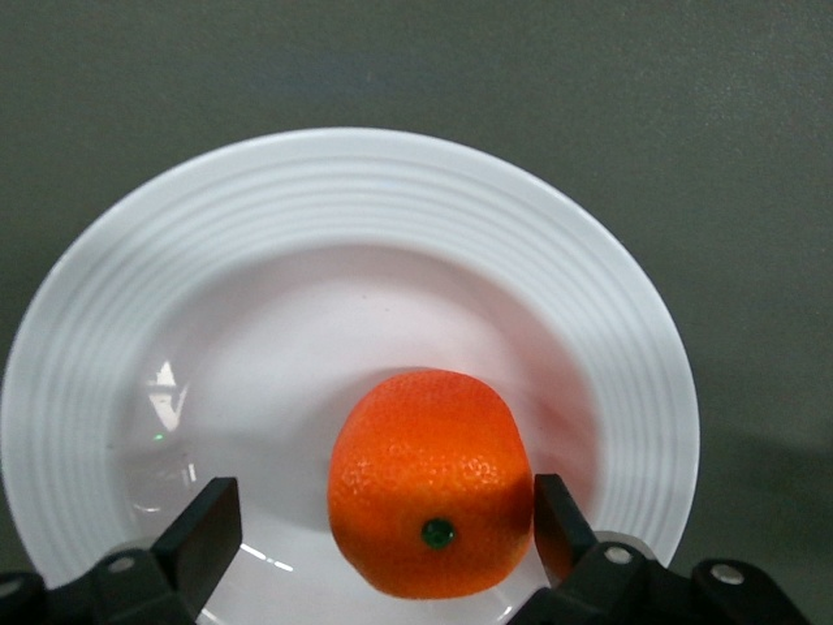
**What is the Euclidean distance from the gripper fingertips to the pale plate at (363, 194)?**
100mm

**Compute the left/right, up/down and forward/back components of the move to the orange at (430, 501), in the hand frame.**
right: 13mm / up: 17mm / back: 31mm

